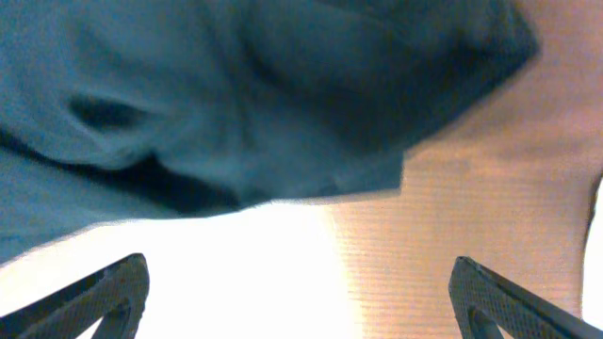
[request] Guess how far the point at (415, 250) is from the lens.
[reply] It's roughly 19.4 cm from the lens.
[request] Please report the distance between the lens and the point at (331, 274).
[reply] Roughly 19.5 cm from the viewpoint.
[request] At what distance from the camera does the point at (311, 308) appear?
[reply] The depth is 19.8 cm.
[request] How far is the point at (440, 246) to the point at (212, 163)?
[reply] Around 14.9 cm.
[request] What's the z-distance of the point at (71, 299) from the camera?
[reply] That's 6.5 cm.
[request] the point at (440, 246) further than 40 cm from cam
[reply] No
